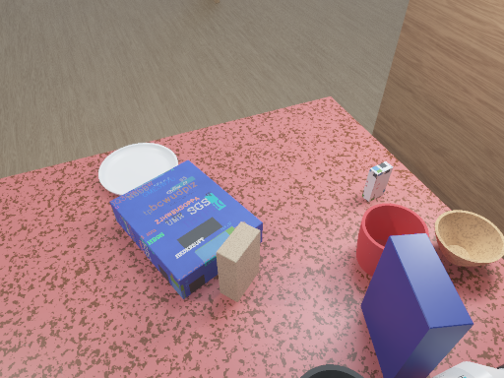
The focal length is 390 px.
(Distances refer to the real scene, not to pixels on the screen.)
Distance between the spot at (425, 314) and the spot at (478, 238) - 27 cm
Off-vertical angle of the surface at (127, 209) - 90°
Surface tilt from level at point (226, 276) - 90°
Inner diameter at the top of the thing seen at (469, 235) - 8 cm
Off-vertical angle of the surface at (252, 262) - 0°
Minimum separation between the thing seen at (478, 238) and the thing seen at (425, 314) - 9 cm
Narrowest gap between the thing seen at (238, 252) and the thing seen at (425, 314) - 14 cm
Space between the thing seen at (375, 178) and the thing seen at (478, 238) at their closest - 10 cm
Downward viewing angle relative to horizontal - 45°
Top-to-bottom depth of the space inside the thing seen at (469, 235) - 4 cm
